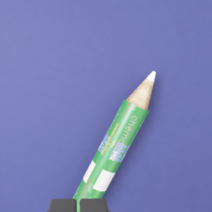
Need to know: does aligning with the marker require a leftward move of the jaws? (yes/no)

No.

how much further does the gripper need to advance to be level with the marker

7.7 cm.

